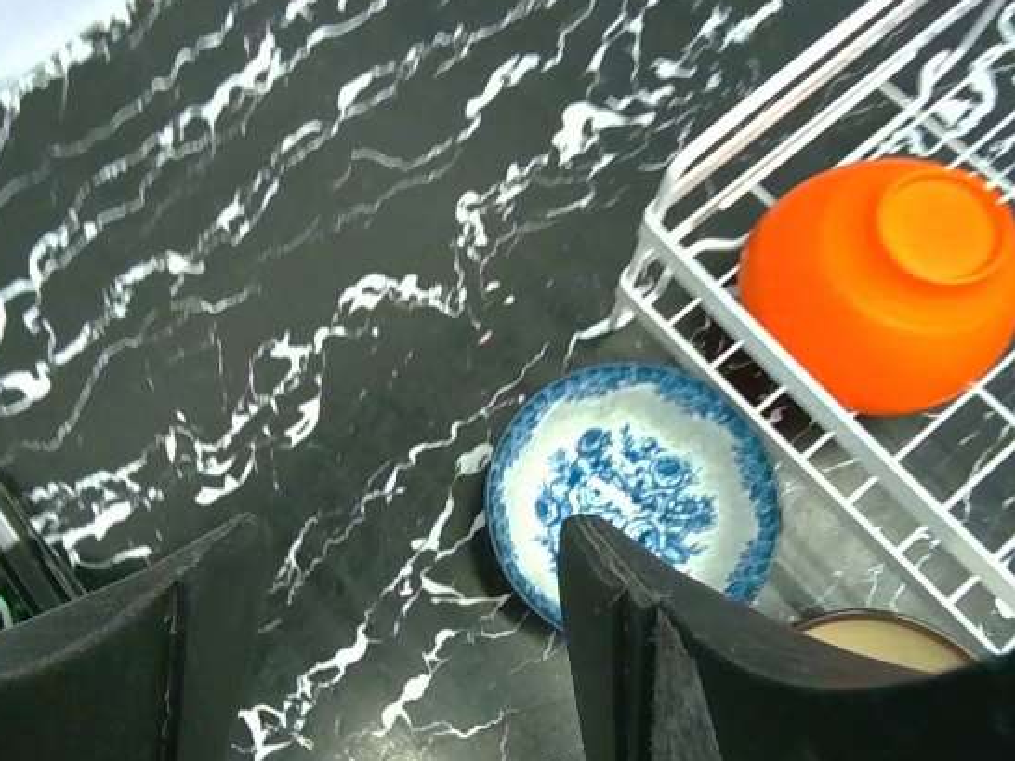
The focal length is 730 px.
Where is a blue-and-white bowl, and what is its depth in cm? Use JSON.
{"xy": [631, 445], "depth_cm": 34.0}
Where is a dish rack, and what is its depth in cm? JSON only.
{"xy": [928, 73], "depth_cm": 39.4}
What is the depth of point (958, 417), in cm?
35.0
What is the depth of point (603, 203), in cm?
38.7
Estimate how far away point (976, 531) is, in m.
0.337
